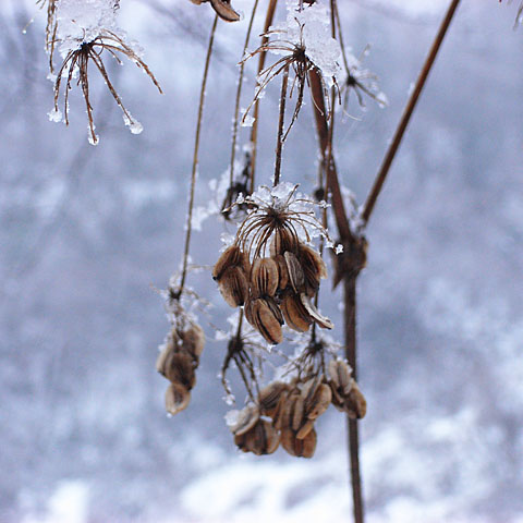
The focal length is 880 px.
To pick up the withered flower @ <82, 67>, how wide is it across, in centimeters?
Just about 2.3 centimeters.

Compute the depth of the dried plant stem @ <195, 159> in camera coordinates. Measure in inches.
I'd estimate 9.2 inches.

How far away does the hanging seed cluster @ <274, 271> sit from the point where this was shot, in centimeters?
18.4 centimeters or so.

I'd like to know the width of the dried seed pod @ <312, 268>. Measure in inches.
Around 0.2 inches, I'd say.

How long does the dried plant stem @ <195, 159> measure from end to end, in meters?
About 0.075 meters, I think.

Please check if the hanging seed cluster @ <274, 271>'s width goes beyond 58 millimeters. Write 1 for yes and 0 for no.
0

